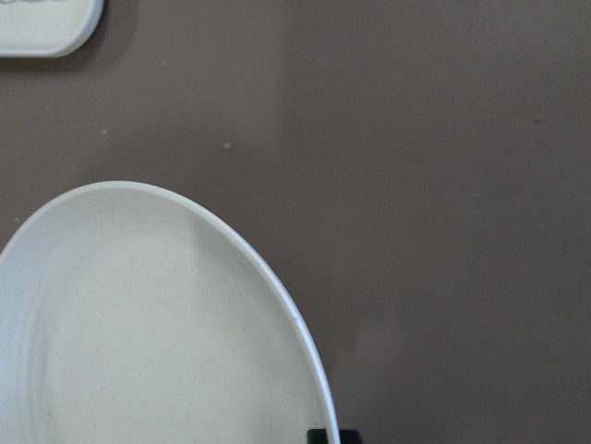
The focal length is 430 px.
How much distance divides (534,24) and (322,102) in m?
0.094

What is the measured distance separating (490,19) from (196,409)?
0.212 meters

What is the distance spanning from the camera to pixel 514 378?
18.5 cm

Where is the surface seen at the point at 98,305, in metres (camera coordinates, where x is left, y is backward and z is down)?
(0.098, -0.210, 0.042)

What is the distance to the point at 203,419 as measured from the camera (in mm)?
189

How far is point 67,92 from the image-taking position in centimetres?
25.4

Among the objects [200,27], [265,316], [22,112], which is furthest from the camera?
[22,112]

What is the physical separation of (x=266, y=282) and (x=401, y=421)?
9.8 cm

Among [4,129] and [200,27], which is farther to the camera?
[4,129]

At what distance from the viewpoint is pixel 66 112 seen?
25.6 centimetres

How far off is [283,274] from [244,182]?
51 mm

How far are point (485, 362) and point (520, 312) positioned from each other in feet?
0.089

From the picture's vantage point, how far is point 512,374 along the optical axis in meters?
0.186

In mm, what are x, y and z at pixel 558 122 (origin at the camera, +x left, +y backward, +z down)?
(-107, -175, -40)

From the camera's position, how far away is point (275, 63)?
0.212 m

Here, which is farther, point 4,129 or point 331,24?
point 4,129

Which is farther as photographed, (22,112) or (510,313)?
(22,112)

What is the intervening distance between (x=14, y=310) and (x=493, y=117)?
0.820ft

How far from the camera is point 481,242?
0.187 m

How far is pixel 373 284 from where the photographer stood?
0.666ft

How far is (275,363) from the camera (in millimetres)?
175

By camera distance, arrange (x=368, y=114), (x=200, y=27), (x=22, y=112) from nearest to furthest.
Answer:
(x=368, y=114)
(x=200, y=27)
(x=22, y=112)

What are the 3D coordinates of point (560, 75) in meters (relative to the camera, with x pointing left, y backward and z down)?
(-0.108, -0.174, -0.059)
